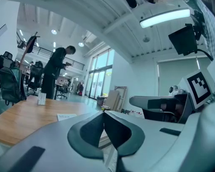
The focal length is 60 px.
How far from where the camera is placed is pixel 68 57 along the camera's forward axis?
5352 mm

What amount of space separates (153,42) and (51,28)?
6.858m

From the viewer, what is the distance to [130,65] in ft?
10.047

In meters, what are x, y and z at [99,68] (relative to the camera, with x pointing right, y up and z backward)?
(-0.650, 1.421, -5.078)

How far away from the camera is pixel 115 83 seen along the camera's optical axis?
346.7 cm

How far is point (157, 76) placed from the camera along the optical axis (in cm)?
219.4

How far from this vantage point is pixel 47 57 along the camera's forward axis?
405.4 centimetres

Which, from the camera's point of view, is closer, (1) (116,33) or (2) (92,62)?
(1) (116,33)

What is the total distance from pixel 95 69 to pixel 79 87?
2260mm

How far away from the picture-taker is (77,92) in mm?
5500

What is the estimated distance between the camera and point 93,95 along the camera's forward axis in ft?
16.561

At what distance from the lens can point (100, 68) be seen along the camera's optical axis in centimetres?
508.5

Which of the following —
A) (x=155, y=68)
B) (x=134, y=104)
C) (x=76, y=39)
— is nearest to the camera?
(x=134, y=104)

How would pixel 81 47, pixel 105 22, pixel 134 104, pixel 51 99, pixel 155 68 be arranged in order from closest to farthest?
pixel 134 104 < pixel 51 99 < pixel 105 22 < pixel 155 68 < pixel 81 47

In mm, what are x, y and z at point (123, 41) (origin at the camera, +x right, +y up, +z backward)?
(612, 1635, -2037)

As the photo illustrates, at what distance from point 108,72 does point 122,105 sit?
2536 millimetres

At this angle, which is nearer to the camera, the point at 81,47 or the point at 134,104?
the point at 134,104

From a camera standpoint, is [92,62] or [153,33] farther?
[92,62]

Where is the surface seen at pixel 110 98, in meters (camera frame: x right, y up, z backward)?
(0.152, -0.622, -3.235)

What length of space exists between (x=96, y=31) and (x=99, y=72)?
3.795 m

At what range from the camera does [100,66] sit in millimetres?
5203

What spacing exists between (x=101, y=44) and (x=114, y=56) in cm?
180.1

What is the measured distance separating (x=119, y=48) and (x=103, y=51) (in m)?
3.627
